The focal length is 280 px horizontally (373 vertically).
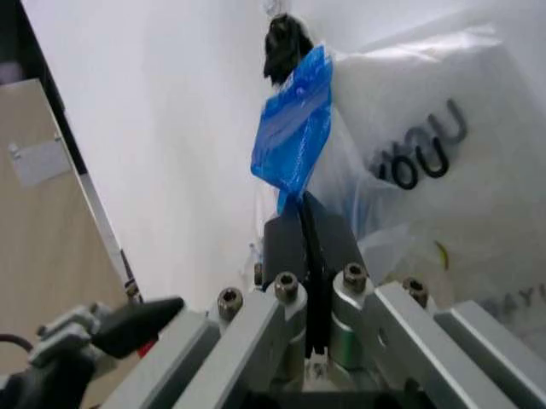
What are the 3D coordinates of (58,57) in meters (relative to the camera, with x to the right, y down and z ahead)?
(-0.654, -0.346, 0.844)

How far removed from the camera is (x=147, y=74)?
56.6 cm

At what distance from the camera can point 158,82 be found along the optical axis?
549mm

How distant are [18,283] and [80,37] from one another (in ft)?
5.096

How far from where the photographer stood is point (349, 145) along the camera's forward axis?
30.8 cm

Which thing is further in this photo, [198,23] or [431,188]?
[198,23]

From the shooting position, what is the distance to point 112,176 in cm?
81.2

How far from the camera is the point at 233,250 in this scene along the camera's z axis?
518mm

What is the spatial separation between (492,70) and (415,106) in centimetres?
5.8

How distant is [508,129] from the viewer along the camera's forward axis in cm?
21.4

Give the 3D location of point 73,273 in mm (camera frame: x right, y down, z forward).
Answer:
(-1315, 338, 1833)

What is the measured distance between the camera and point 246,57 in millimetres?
396

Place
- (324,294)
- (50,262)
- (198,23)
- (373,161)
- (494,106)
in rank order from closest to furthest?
(324,294) < (494,106) < (373,161) < (198,23) < (50,262)

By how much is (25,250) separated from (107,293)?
20.41 inches

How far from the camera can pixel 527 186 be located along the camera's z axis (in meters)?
0.218

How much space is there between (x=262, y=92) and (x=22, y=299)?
6.612 ft

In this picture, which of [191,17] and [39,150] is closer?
[191,17]
